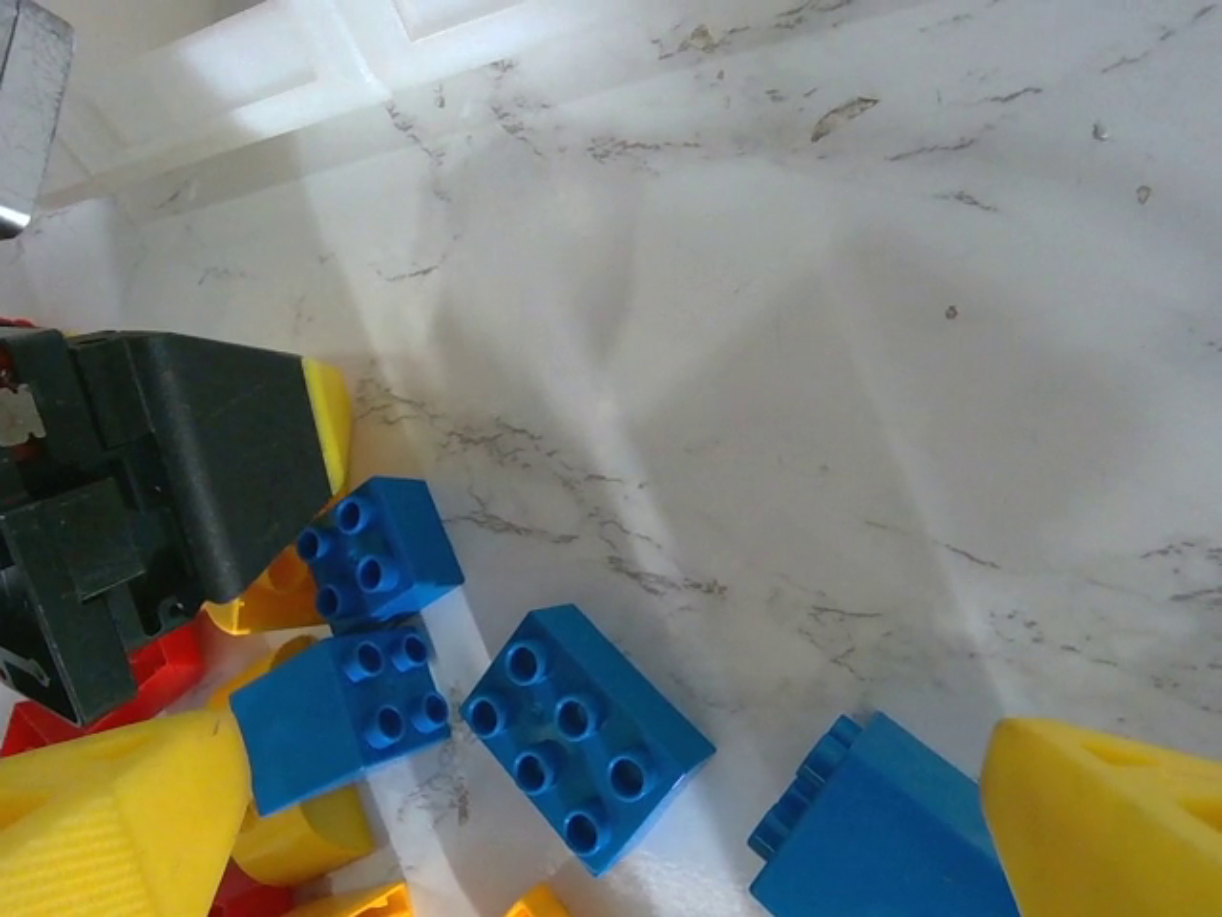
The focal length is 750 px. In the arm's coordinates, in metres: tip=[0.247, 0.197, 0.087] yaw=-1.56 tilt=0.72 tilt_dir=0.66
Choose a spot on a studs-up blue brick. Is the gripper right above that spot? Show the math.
Studs-up blue brick: at (579, 726)
Spot straight below the gripper: (783, 675)
Offset right in the picture ≈ -0.038 m
Offset up in the picture ≈ -0.011 m
Picture right, in the arm's axes = (cos(yaw), sin(yaw)) = (cos(-1.56), sin(-1.56)) = (0.011, -1.000)
Picture up, in the arm's axes = (-sin(yaw), cos(yaw)) = (1.000, 0.011)
Move = offset right × picture right + offset up × picture up = -0.038 × (0.011, -1.000) + (-0.011) × (1.000, 0.011) = (-0.011, 0.038) m
New position = tip + move = (0.247, 0.197) + (-0.011, 0.038) = (0.236, 0.235) m
Length of the move = √((-0.011)² + 0.038²) = 0.040 m
Lined up (within 0.02 m)? 0.040 ≥ 0.02, so no
